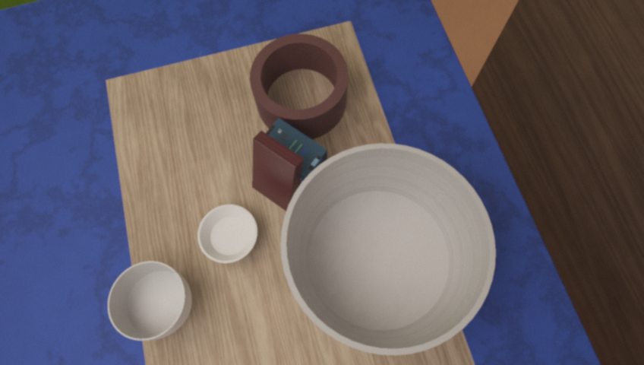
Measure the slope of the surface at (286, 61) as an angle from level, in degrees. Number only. 90
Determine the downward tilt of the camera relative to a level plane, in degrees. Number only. 71
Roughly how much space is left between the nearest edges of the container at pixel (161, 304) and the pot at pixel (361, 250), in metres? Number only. 0.09
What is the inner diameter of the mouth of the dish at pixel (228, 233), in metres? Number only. 0.05
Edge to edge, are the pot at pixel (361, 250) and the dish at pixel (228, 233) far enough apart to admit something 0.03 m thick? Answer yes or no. yes
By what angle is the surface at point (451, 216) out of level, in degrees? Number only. 73
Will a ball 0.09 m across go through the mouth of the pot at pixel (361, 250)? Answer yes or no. yes
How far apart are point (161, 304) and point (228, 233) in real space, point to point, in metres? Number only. 0.09
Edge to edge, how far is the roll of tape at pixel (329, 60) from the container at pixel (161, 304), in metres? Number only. 0.17
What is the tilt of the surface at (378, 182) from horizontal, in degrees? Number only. 70
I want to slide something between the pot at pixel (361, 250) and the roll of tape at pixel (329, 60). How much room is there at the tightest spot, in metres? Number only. 0.06
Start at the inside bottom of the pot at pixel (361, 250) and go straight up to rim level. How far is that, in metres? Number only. 0.07
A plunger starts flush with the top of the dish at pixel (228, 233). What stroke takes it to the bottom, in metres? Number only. 0.01
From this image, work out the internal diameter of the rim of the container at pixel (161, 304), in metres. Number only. 0.06
